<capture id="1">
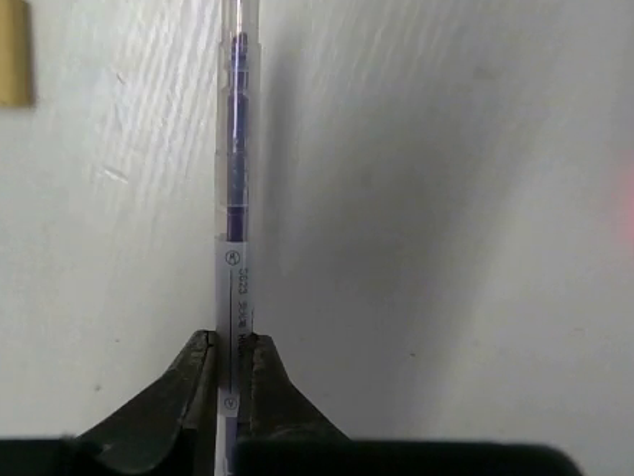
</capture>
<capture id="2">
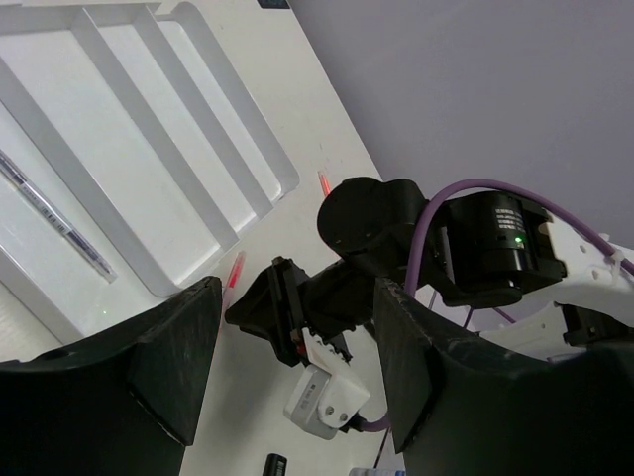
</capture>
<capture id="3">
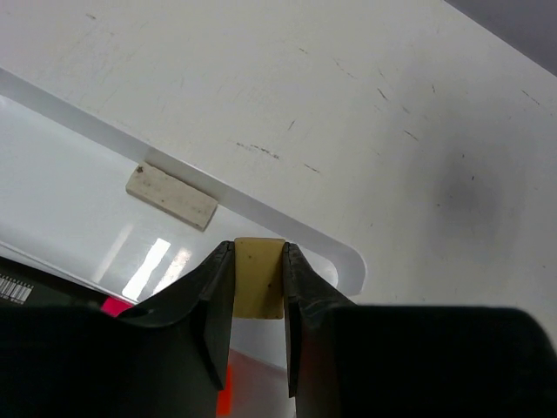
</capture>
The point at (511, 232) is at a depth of 298 mm.
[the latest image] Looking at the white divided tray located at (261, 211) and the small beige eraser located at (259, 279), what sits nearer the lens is the small beige eraser.
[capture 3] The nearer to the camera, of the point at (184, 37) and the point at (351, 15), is the point at (184, 37).
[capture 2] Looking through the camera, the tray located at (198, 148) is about 457 mm away.
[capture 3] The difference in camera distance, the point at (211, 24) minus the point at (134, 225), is 63 mm.
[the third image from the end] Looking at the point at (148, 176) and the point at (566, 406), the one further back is the point at (566, 406).
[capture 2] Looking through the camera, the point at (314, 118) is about 695 mm away.
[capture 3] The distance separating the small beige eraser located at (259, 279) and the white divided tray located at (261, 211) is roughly 82 mm.
